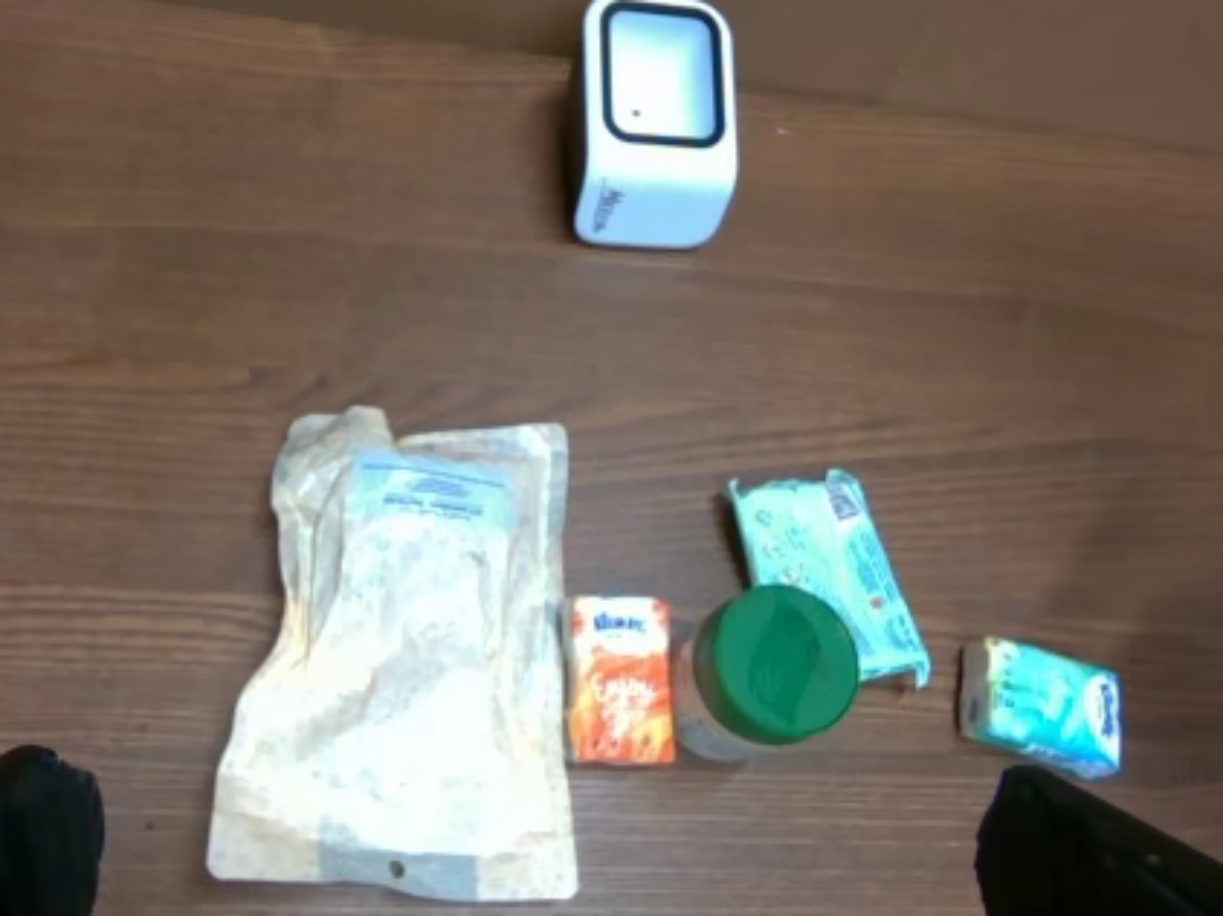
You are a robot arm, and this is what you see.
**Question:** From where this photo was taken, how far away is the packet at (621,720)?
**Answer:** around 428 millimetres

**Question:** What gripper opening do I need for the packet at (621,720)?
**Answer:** around 46 millimetres

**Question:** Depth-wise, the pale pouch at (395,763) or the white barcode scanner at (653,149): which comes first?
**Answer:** the pale pouch

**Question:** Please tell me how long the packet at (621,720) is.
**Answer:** around 75 millimetres

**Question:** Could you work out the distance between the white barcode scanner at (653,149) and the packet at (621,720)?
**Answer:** around 307 millimetres

